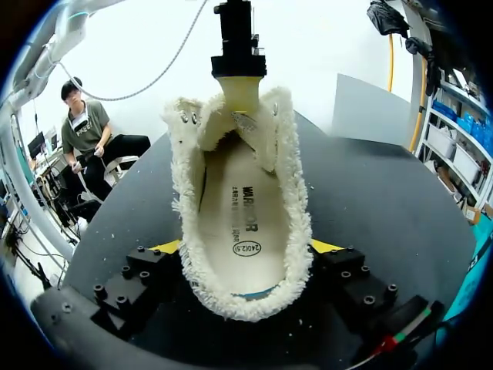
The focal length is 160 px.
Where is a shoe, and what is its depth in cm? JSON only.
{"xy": [239, 183], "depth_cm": 14.0}
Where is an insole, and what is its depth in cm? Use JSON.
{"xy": [242, 215], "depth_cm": 11.6}
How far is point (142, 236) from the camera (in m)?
0.123
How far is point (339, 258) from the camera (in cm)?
6.5
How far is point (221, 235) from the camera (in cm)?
10.3
